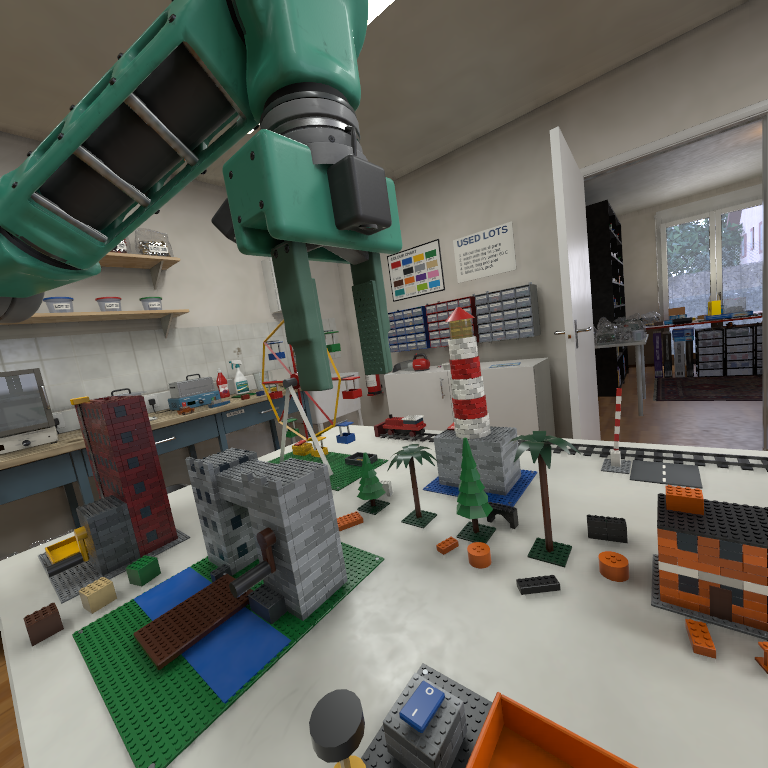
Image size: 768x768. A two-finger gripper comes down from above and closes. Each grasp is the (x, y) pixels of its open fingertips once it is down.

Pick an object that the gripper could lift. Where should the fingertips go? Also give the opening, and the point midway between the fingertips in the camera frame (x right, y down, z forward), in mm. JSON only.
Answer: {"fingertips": [[532, 574], [545, 601]], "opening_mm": 47, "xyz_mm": [191, 251, 426]}

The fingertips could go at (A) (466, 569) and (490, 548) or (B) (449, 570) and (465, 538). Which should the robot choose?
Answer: A

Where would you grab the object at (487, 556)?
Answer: [[460, 559], [498, 558]]

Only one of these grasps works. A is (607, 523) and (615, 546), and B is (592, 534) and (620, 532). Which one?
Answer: A

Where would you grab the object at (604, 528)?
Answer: [[578, 530], [637, 537]]

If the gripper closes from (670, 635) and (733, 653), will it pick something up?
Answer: Yes

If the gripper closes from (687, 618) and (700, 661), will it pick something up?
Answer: No

